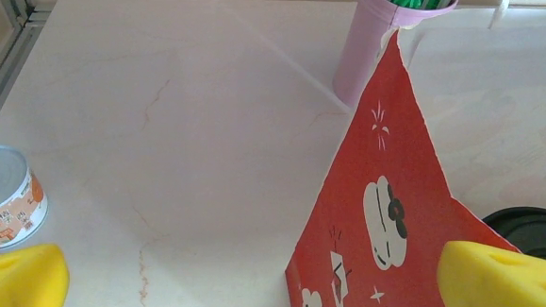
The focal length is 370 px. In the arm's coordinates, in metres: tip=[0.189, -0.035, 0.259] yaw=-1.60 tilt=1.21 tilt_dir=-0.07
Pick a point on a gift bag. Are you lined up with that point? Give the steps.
Gift bag: pixel (363, 285)
Spot straight below the gripper: below the image
Error right in the image ≈ 0.059 m
Error up in the image ≈ 0.025 m
Image right, in the arm's axes = (cos(yaw), sin(yaw)) = (cos(-1.60), sin(-1.60)) = (-0.029, -1.000)
Image up, in the arm's axes = (-sin(yaw), cos(yaw)) = (1.000, -0.029)
Move = error right * image right + error up * image up = 0.059 * (-0.029, -1.000) + 0.025 * (1.000, -0.029) = (0.023, -0.060) m
New position = tip + move = (0.189, -0.035) + (0.023, -0.060) = (0.212, -0.095) m
Distance to move = sqrt(0.023^2 + (-0.060)^2) = 0.064 m
Lined up (within 0.02 m)? 0.064 >= 0.02, so no
